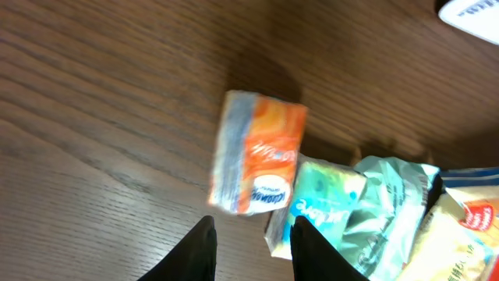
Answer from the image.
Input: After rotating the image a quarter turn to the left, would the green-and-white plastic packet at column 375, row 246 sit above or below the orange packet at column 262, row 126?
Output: Above.
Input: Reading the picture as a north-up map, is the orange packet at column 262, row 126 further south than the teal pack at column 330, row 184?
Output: No.
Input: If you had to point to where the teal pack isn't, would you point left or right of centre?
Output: Left.
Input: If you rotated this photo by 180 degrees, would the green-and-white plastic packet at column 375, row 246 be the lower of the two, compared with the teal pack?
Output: No.
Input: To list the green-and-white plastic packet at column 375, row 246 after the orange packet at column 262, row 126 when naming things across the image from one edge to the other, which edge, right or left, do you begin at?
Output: Left.
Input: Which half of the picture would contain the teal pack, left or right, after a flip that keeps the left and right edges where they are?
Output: Right.
